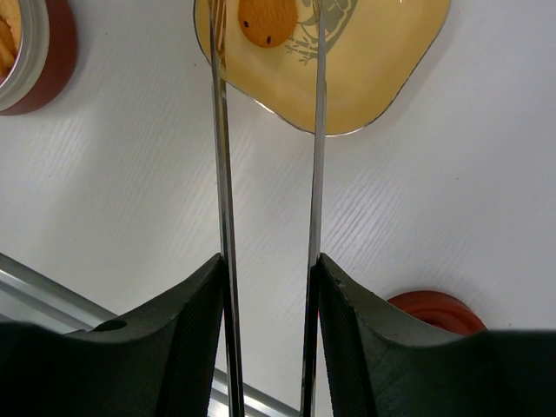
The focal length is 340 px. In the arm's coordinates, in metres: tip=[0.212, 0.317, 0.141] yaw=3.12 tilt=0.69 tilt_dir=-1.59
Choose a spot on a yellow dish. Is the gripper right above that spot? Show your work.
Yellow dish: pixel (379, 39)
Where the gripper would land: (272, 207)
Error right in the picture ≈ 0.074 m
Error up in the picture ≈ 0.123 m
Picture right, in the arm's axes = (cos(yaw), sin(yaw)) = (cos(3.12), sin(3.12)) = (-1.000, 0.022)
Picture up, in the arm's axes = (-sin(yaw), cos(yaw)) = (-0.022, -1.000)
Move = error right × picture right + error up × picture up = 0.074 × (-1.000, 0.022) + 0.123 × (-0.022, -1.000) = (-0.077, -0.121) m
Target = tip + move = (0.212, 0.317) + (-0.077, -0.121) = (0.135, 0.196) m
Length of the move = √((-0.077)² + (-0.121)²) = 0.143 m
Lined up (within 0.02 m)? 0.143 ≥ 0.02, so no
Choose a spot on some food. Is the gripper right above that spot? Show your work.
Food: pixel (267, 21)
Where the gripper would land: (272, 207)
Error right in the picture ≈ -0.004 m
Error up in the picture ≈ 0.133 m
Picture right, in the arm's axes = (cos(yaw), sin(yaw)) = (cos(3.12), sin(3.12)) = (-1.000, 0.022)
Picture up, in the arm's axes = (-sin(yaw), cos(yaw)) = (-0.022, -1.000)
Move = error right × picture right + error up × picture up = -0.004 × (-1.000, 0.022) + 0.133 × (-0.022, -1.000) = (0.001, -0.133) m
Target = tip + move = (0.212, 0.317) + (0.001, -0.133) = (0.213, 0.184) m
Length of the move = √(0.001² + (-0.133)²) = 0.133 m
Lined up (within 0.02 m)? 0.133 ≥ 0.02, so no
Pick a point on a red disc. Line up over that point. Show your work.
Red disc: pixel (440, 310)
Where the gripper would land: (272, 207)
Error right in the picture ≈ 0.139 m
Error up in the picture ≈ -0.083 m
Picture right, in the arm's axes = (cos(yaw), sin(yaw)) = (cos(3.12), sin(3.12)) = (-1.000, 0.022)
Picture up, in the arm's axes = (-sin(yaw), cos(yaw)) = (-0.022, -1.000)
Move = error right × picture right + error up × picture up = 0.139 × (-1.000, 0.022) + (-0.083) × (-0.022, -1.000) = (-0.137, 0.086) m
Target = tip + move = (0.212, 0.317) + (-0.137, 0.086) = (0.075, 0.403) m
Length of the move = √((-0.137)² + 0.086²) = 0.162 m
Lined up before the move (within 0.02 m)? 0.162 ≥ 0.02, so no
